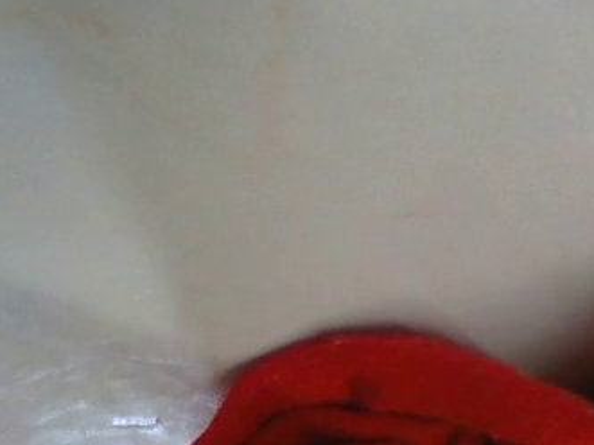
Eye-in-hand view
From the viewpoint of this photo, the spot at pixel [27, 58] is 2 in away.
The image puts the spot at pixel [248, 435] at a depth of 3 in.
